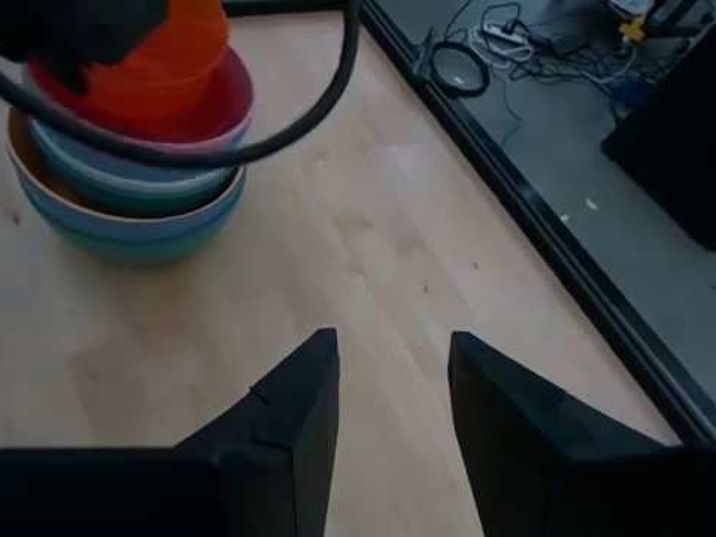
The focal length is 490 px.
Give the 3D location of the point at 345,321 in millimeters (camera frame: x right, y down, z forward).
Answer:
(-12, 48, 441)

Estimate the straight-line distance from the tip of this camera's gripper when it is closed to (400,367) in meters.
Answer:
0.333

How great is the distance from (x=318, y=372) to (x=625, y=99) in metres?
2.712

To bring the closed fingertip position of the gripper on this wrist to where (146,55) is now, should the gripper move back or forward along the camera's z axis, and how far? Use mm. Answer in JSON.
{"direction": "forward", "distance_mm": 200}

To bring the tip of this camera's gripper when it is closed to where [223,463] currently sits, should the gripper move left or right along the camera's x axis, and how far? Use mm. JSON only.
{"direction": "left", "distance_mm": 18}

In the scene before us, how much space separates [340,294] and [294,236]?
74 millimetres

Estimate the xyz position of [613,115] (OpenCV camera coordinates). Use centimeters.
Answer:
(118.6, -71.0, 227.9)

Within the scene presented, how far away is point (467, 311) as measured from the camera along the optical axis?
19.19 inches

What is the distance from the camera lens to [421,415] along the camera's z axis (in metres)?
0.416

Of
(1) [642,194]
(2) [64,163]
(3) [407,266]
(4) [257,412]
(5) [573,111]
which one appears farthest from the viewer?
(5) [573,111]

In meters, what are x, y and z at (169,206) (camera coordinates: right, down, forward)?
(-0.135, -0.044, 0.342)

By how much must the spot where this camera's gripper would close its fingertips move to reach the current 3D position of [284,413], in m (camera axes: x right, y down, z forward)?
(-0.017, 0.002, -0.042)

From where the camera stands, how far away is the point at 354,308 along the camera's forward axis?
1.477 feet

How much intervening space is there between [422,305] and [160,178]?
0.877 feet

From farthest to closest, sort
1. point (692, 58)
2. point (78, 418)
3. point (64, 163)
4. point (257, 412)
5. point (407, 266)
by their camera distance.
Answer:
point (692, 58), point (407, 266), point (78, 418), point (64, 163), point (257, 412)

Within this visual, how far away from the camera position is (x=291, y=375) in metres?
0.082

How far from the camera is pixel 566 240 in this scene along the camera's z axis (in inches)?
22.03

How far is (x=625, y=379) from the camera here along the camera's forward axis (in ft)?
1.645

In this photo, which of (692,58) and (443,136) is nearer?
(443,136)

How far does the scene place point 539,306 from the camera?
51.7 cm

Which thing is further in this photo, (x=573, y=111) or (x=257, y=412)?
(x=573, y=111)

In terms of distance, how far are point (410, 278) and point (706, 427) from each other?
1.058 ft

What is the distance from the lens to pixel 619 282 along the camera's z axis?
67.54 inches

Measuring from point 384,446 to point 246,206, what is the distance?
0.256m

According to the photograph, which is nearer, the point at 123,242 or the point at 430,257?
the point at 123,242

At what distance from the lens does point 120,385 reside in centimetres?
35.7

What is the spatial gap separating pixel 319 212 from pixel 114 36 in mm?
305
